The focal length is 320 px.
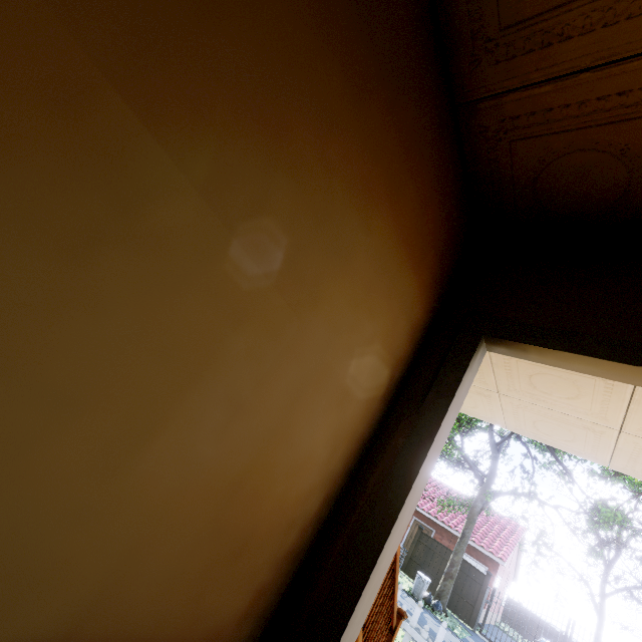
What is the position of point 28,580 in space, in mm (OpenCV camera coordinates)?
(-625, 555, 687)

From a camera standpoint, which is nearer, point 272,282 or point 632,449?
point 272,282

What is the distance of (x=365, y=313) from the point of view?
137 centimetres

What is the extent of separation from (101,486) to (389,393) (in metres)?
1.24

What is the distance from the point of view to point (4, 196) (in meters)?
0.56

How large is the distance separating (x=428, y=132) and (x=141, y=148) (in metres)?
1.26

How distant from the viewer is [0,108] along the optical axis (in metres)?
0.54

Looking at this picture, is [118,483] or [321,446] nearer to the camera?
[118,483]

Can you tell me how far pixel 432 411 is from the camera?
5.18 ft

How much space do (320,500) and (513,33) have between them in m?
2.04

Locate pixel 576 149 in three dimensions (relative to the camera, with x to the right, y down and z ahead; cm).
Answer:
(114, -76, 143)

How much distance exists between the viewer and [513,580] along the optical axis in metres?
27.0

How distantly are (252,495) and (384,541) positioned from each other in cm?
64

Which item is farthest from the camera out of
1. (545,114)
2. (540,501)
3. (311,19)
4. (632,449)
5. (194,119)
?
(540,501)

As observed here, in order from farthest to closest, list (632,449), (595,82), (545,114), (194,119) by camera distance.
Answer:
1. (632,449)
2. (545,114)
3. (595,82)
4. (194,119)

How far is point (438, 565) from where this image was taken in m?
17.6

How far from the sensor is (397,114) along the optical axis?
127 cm

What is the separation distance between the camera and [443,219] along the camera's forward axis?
171 centimetres

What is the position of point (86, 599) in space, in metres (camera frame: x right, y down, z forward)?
(-0.57, 0.67, 0.78)

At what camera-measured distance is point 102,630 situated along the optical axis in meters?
0.82

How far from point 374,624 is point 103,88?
4.36 m

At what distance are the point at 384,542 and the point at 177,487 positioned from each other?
92 centimetres

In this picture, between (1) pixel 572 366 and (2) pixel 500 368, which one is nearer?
(1) pixel 572 366
